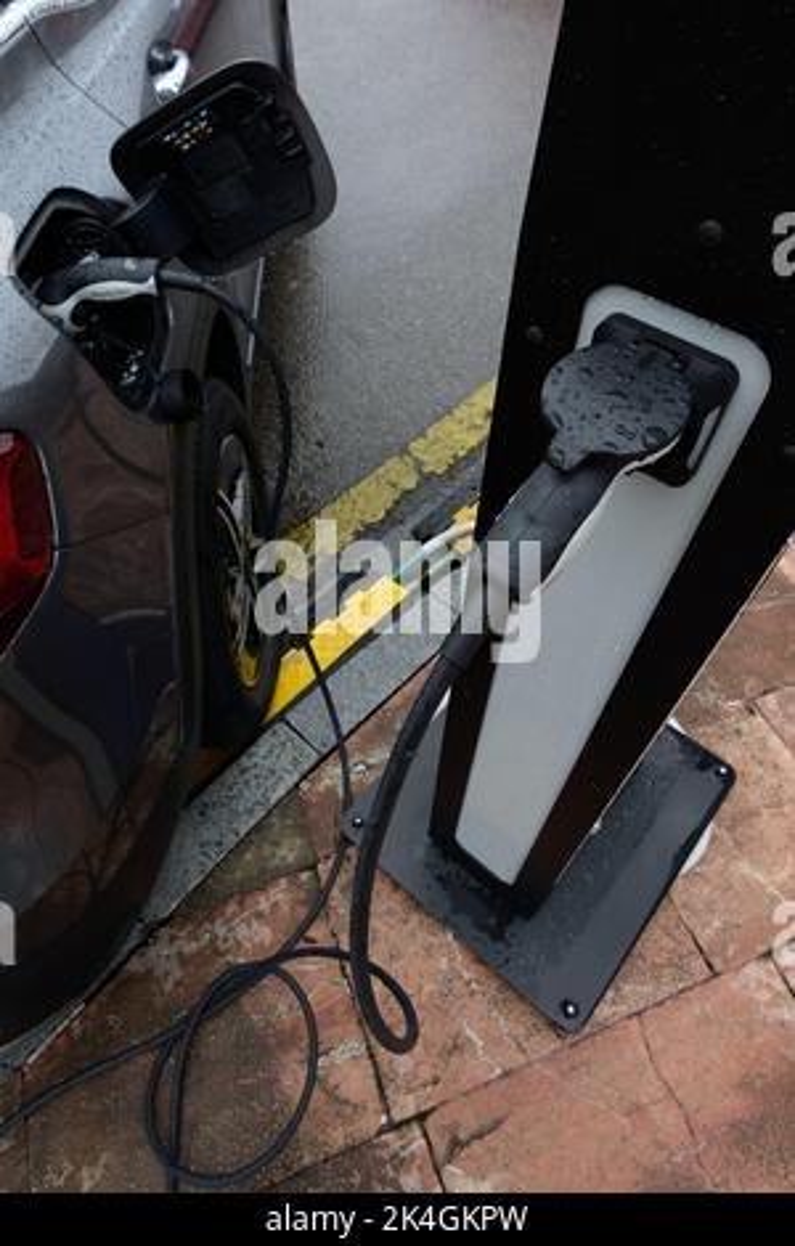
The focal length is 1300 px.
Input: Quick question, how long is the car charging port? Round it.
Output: About 0.2 m.
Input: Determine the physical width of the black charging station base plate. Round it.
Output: 0.4 m or so.
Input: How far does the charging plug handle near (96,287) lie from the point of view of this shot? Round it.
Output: It's 1.2 m away.
